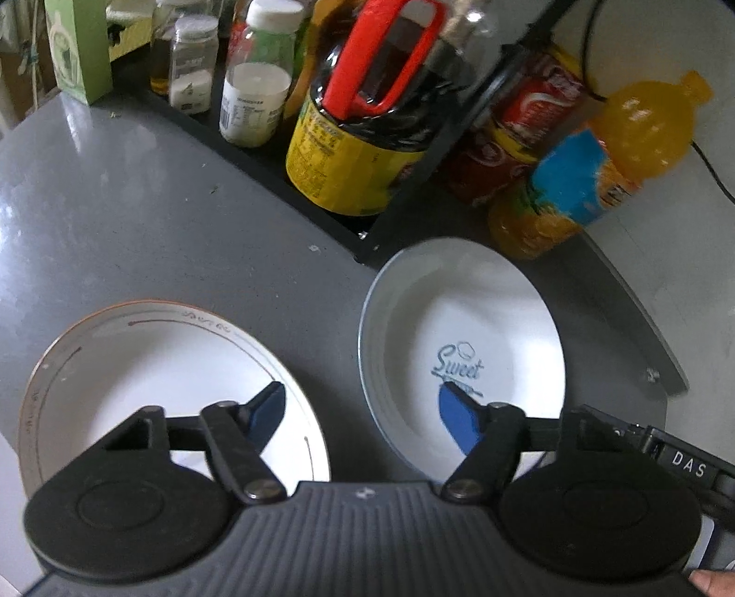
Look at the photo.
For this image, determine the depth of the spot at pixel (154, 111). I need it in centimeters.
About 26.5 cm.
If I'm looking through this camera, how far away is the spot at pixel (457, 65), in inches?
About 6.5 in.
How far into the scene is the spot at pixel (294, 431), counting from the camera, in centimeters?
About 19.0 cm.
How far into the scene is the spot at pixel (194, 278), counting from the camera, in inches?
About 9.1 in.
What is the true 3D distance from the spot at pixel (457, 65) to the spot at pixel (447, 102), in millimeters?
About 26 mm.
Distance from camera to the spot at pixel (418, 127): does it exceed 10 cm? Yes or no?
Yes.
